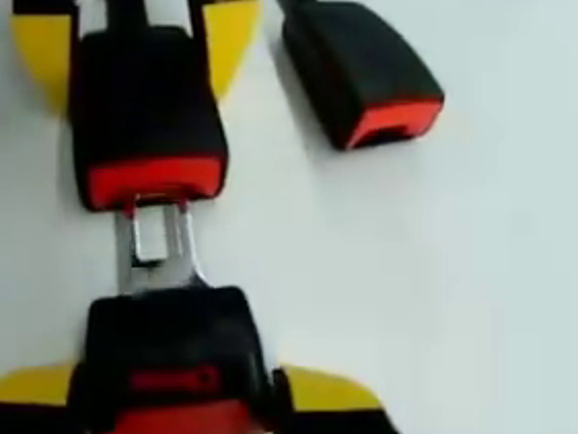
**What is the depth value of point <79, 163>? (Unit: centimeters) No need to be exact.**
Around 13 cm.

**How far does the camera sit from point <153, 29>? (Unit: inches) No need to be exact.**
Around 6 in.

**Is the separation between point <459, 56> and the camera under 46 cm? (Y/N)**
Y.

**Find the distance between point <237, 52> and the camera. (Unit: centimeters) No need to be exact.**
Around 15 cm.

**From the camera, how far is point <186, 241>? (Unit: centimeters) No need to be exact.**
Around 14 cm.

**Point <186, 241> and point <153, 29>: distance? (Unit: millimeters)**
Around 85 mm.

